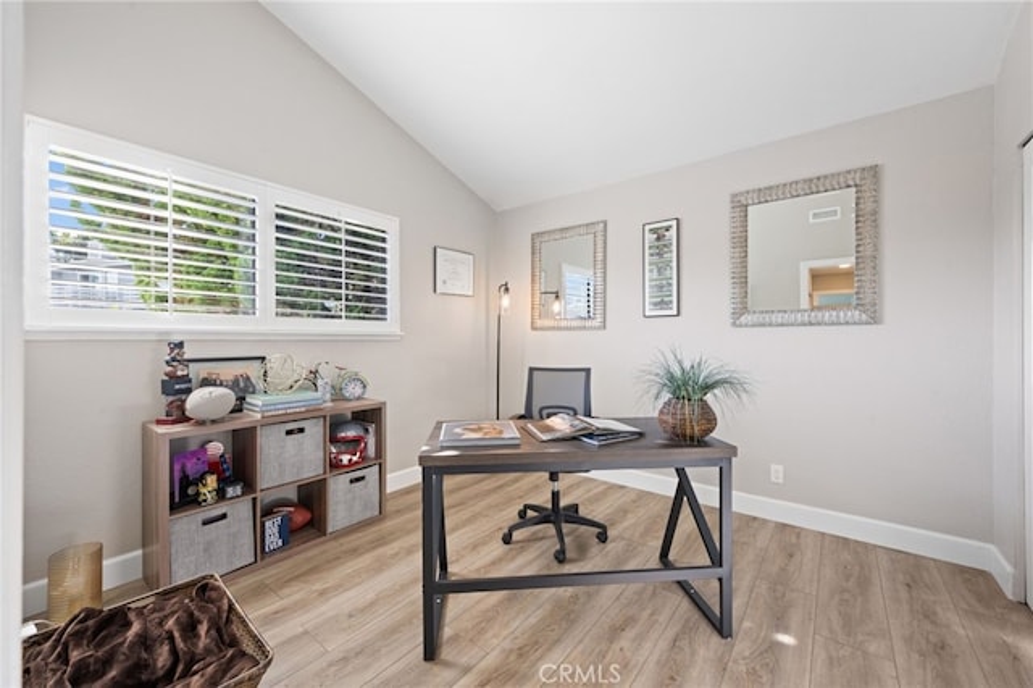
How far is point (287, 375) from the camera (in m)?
2.352
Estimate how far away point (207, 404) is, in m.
1.938
